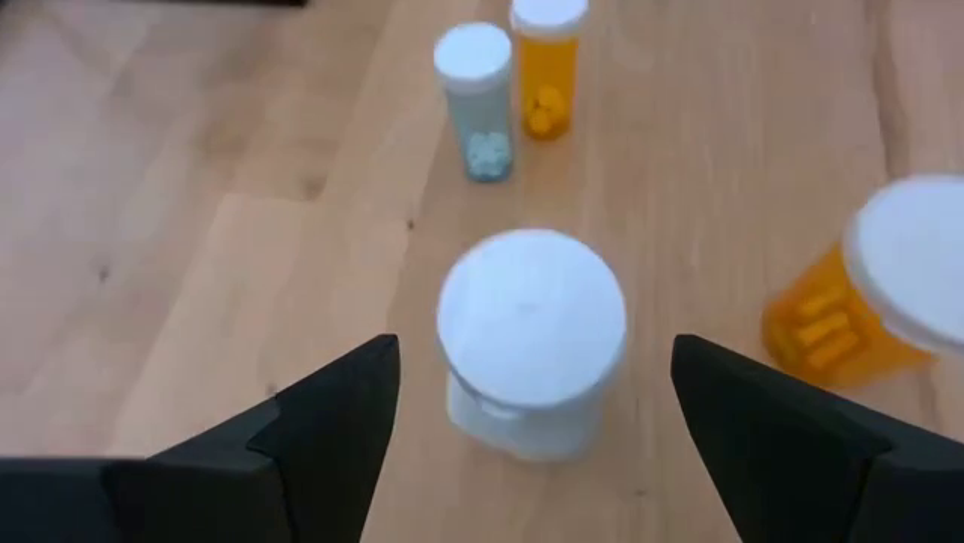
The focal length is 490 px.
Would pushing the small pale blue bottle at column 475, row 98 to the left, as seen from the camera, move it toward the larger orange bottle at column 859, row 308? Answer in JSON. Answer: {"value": "no"}
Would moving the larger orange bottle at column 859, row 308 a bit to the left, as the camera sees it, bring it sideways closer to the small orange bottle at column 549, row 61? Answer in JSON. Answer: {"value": "yes"}
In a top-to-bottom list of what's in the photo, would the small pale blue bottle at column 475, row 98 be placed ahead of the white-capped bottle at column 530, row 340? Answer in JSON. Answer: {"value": "yes"}
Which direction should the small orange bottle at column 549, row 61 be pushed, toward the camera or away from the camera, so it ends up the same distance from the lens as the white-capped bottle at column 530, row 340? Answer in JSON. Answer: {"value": "toward the camera"}
